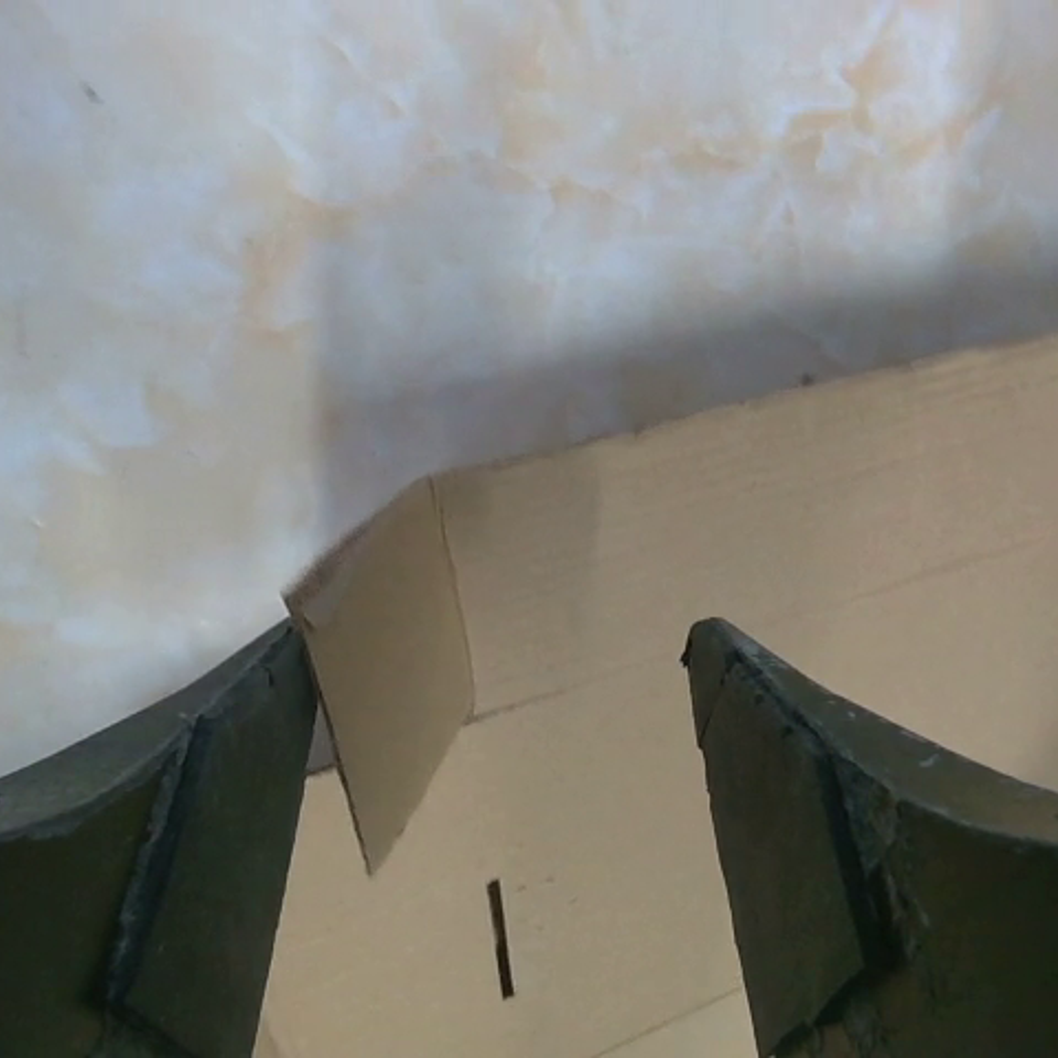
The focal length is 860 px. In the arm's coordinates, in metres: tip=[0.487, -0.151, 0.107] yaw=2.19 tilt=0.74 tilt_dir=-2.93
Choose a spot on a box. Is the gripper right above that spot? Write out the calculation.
Box: at (962, 534)
Going straight down, the gripper lands at: (424, 554)
Offset right in the image ≈ 0.189 m
Offset up in the image ≈ -0.013 m, after correcting for the viewing angle (in raw pixels, the point is above the landing spot)
Image right, in the arm's axes = (cos(yaw), sin(yaw)) = (cos(2.19), sin(2.19)) = (-0.580, 0.814)
Image up, in the arm's axes = (-sin(yaw), cos(yaw)) = (-0.814, -0.580)
Move = offset right × image right + offset up × image up = 0.189 × (-0.580, 0.814) + (-0.013) × (-0.814, -0.580) = (-0.099, 0.161) m
New position = tip + move = (0.487, -0.151) + (-0.099, 0.161) = (0.388, 0.010) m
Length of the move = √((-0.099)² + 0.161²) = 0.189 m
Lined up (within 0.02 m)? 0.189 ≥ 0.02, so no
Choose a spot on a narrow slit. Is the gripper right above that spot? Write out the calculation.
Narrow slit: at (494, 887)
Going straight down, the gripper lands at: (424, 554)
Offset right in the image ≈ 0.024 m
Offset up in the image ≈ -0.114 m
Image right, in the arm's axes = (cos(yaw), sin(yaw)) = (cos(2.19), sin(2.19)) = (-0.580, 0.814)
Image up, in the arm's axes = (-sin(yaw), cos(yaw)) = (-0.814, -0.580)
Move = offset right × image right + offset up × image up = 0.024 × (-0.580, 0.814) + (-0.114) × (-0.814, -0.580) = (0.079, 0.086) m
New position = tip + move = (0.487, -0.151) + (0.079, 0.086) = (0.566, -0.065) m
Length of the move = √(0.079² + 0.086²) = 0.117 m
Lined up (within 0.02 m)? 0.117 ≥ 0.02, so no
